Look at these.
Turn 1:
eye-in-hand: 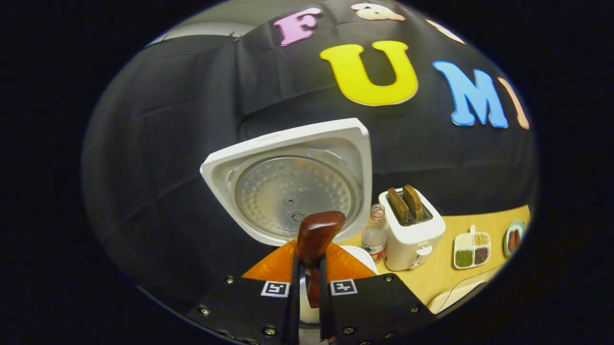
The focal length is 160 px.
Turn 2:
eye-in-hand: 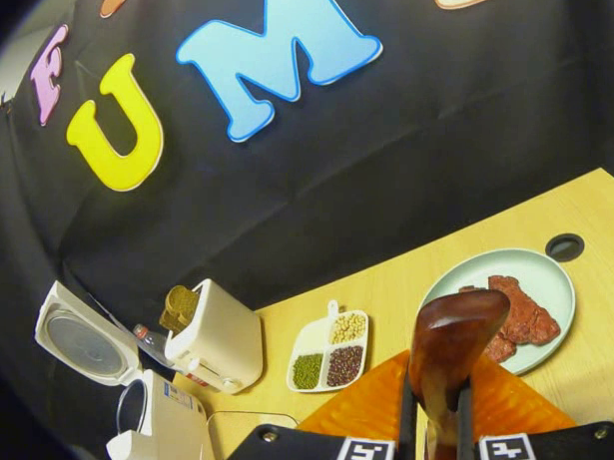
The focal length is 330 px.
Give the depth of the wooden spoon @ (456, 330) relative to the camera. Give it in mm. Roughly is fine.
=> The distance from the camera to the wooden spoon @ (456, 330) comes out to 77 millimetres.
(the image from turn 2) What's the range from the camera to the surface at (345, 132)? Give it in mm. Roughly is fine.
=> In camera coordinates, the surface at (345, 132) has a depth of 579 millimetres.
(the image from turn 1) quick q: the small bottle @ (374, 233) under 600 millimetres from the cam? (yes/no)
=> yes
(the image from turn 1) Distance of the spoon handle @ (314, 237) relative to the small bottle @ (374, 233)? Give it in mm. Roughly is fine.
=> The small bottle @ (374, 233) and the spoon handle @ (314, 237) are 249 millimetres apart.
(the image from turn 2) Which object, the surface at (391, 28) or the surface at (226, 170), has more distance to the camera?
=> Comparing how far the surface at (391, 28) and the surface at (226, 170) are from the camera, the farther is the surface at (226, 170).
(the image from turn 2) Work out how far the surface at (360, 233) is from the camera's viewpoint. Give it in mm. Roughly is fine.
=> The estimated depth of the surface at (360, 233) from the camera is 674 millimetres.
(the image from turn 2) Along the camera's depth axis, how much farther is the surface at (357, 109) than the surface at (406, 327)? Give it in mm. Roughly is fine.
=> With the surface at (406, 327) set to zero depth, the surface at (357, 109) sits at 135 millimetres.
